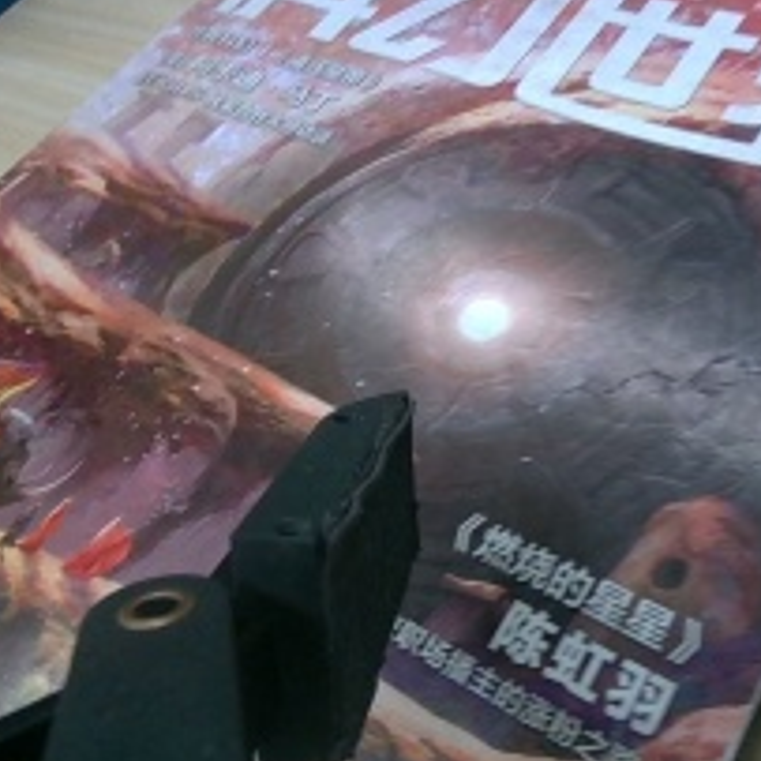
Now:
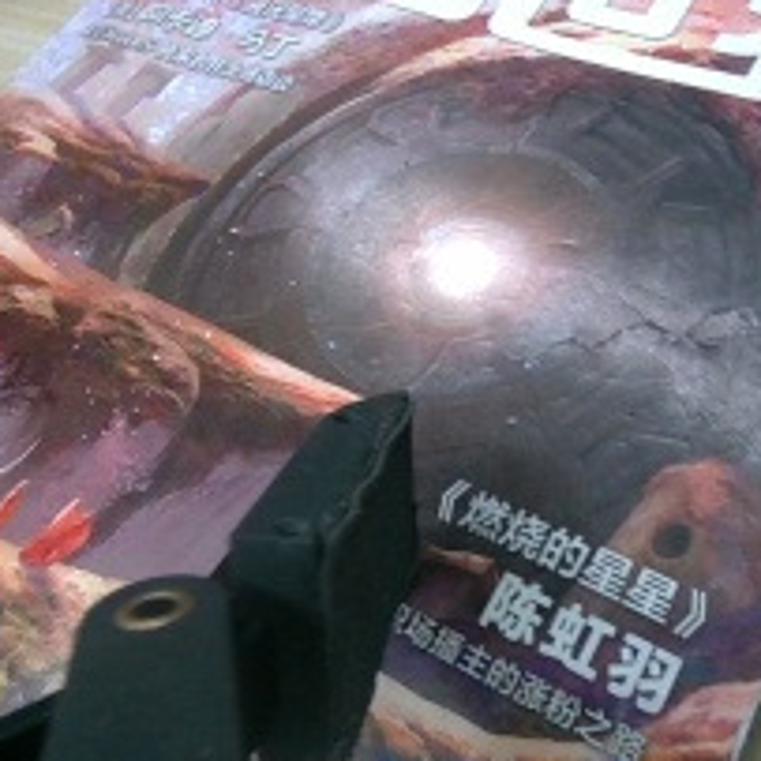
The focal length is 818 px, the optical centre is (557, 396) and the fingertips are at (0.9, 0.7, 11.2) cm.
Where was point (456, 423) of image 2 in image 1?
[473, 460]
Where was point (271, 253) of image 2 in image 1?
[307, 295]
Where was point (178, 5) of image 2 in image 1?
[225, 58]
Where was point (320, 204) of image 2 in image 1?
[354, 252]
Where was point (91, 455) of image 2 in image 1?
[133, 477]
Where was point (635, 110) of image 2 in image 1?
[648, 175]
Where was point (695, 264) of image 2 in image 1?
[699, 316]
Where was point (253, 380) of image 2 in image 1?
[286, 413]
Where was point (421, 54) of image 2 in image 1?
[452, 116]
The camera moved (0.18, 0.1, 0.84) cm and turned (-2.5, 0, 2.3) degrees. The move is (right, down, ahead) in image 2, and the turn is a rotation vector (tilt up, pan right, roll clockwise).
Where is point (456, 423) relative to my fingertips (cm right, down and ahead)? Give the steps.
Same point in image 1: (473, 460)
Lens distortion: small, but the parallax is too slight for a reliable depth
Depth ~ 9.9 cm
Right of the camera = (x - centre x) * depth / focal length = (456 - 557) * 9.9 / 818 = -1.2 cm
Down from the camera = (y - centre y) * depth / focal length = (423 - 396) * 9.9 / 818 = 0.3 cm
Offset = (right, down, depth) - fingertips = (-1.2, 0.3, 9.9) - (0.9, 0.7, 11.2) = (-2.1, -0.4, -1.3) cm
Between the fingers? maybe
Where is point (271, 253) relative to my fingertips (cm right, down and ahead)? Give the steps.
Same point in image 1: (307, 295)
Lens distortion: small
Without the rotation = (307, 295) rotated by (2.5, 0, -2.3) degrees = (301, 269)
Disparity in x = 301 - 271 = 30 px
Pixels from centre = 301 - 557 = -256 px
Depth = (focal length * move right - pixels from centre * move ahead) / disparity = (818 * 0.18 - (-256) * 0.84) / 30 = (147.24 - (-215.04)) / 30 = 362.28 / 30 = 12.1 cm
Right of the camera = (x - centre x) * depth / focal length = (271 - 557) * 12.1 / 818 = -4.2 cm
Down from the camera = (y - centre y) * depth / focal length = (253 - 396) * 12.1 / 818 = -2.1 cm
Offset = (right, down, depth) - fingertips = (-4.2, -2.1, 12.1) - (0.9, 0.7, 11.2) = (-5.1, -2.8, 0.9) cm
Between the fingers? no
